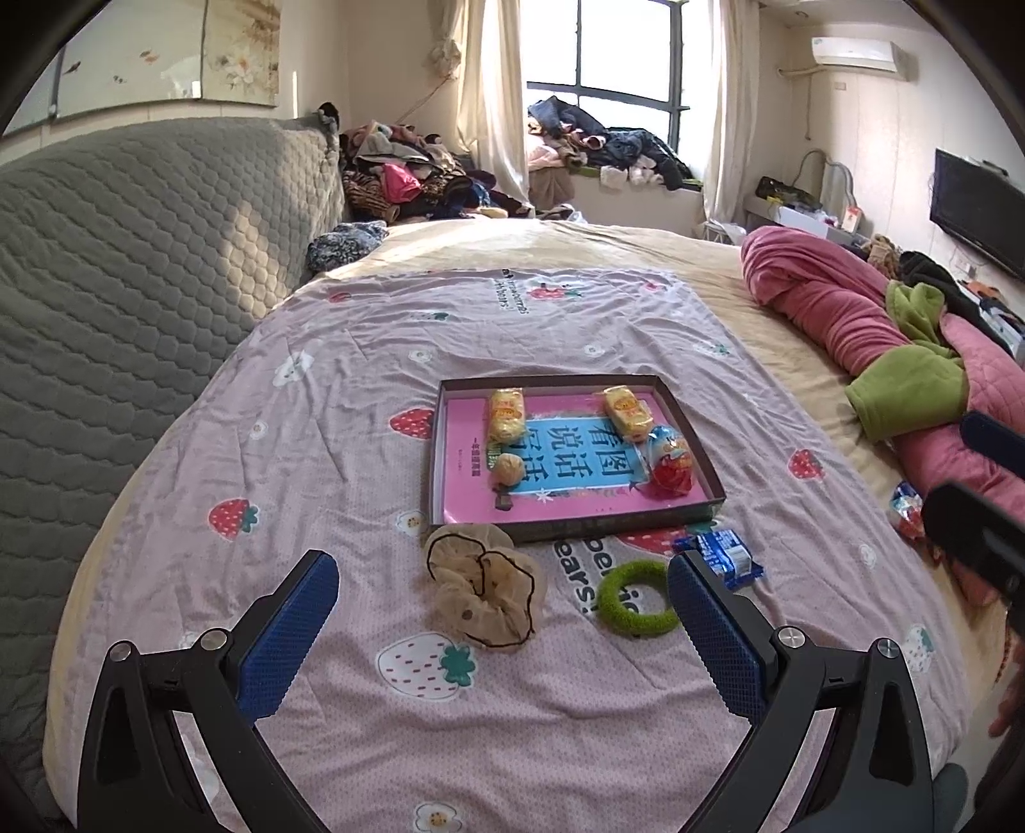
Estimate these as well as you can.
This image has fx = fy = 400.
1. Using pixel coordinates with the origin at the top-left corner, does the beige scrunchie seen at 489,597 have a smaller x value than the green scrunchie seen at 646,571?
Yes
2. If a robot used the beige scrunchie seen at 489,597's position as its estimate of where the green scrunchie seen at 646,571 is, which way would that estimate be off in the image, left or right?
Left
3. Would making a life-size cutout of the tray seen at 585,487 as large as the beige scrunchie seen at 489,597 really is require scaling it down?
Yes
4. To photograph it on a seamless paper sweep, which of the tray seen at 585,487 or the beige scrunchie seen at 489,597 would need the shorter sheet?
The beige scrunchie
